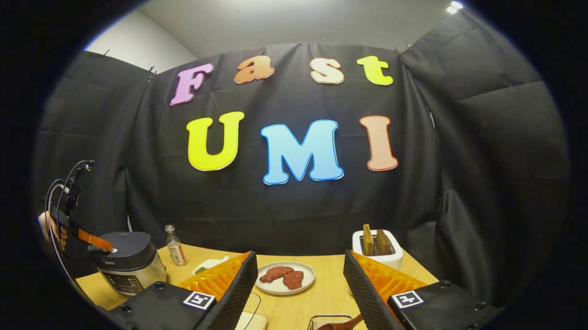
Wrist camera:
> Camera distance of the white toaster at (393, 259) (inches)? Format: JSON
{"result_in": 12.2}
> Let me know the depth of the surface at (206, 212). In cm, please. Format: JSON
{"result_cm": 77.9}
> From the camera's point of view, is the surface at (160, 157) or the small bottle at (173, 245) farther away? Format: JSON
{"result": "surface at (160, 157)"}
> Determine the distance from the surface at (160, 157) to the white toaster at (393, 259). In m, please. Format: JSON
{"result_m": 1.139}
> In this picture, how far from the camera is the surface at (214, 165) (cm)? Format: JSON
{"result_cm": 78.5}
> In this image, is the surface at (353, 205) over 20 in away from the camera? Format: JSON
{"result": true}
